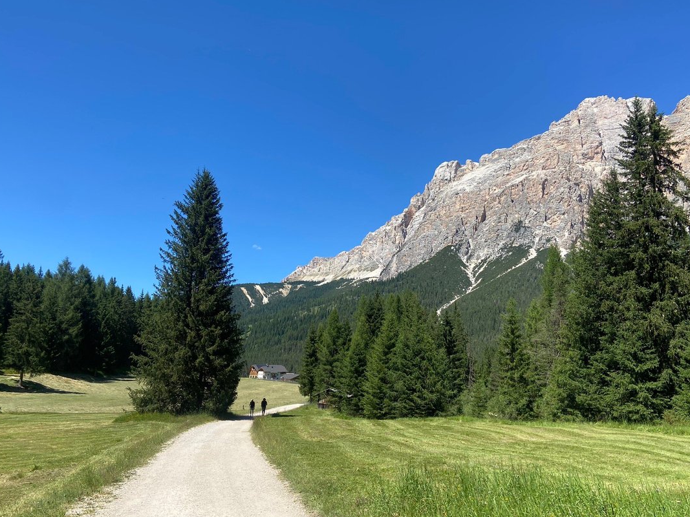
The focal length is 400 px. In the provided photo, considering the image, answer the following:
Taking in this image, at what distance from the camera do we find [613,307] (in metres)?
22.1

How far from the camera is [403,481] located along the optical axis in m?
8.41

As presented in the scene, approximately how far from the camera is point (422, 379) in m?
34.7

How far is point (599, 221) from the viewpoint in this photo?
79.2 feet

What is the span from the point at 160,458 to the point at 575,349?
22630 mm

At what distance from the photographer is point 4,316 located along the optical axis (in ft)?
232

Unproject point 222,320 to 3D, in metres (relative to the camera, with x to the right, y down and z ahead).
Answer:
(-8.80, 4.49, 29.03)

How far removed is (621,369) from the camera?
68.2 ft

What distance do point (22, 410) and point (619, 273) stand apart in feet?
162

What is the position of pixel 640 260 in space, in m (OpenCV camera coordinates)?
(15.80, 0.10, 21.51)

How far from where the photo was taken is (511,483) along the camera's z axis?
715cm

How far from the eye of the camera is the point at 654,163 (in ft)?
75.1

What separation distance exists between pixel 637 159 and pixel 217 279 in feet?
91.5

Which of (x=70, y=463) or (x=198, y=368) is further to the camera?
(x=198, y=368)

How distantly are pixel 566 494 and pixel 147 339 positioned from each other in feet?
91.9

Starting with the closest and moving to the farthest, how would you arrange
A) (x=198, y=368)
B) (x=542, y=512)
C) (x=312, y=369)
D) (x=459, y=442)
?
(x=542, y=512)
(x=459, y=442)
(x=198, y=368)
(x=312, y=369)

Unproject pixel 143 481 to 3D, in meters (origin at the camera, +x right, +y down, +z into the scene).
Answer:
(-5.18, 5.74, 10.46)

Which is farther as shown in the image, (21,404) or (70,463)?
(21,404)

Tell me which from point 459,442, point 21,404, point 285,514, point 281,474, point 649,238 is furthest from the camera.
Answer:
point 21,404

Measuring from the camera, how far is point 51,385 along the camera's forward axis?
60.9m

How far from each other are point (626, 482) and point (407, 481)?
4.32 m

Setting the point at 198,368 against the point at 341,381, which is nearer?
the point at 198,368

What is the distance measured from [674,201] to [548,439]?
15711 mm
